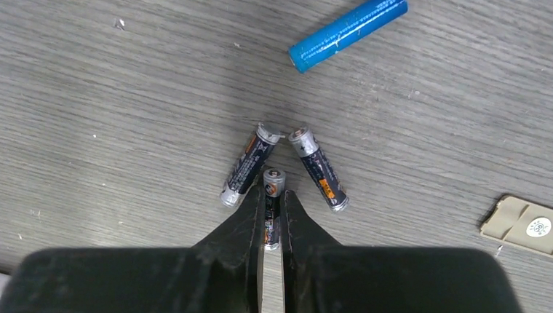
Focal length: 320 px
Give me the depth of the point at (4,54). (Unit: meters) I'd estimate 0.128 m.
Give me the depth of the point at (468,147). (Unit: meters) I'd estimate 0.136 m.
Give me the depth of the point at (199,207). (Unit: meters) I'd estimate 0.158 m.
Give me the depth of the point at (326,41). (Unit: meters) I'd estimate 0.111 m.
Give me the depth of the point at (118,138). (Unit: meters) I'd estimate 0.143 m.
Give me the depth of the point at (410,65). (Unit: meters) I'd estimate 0.122 m.
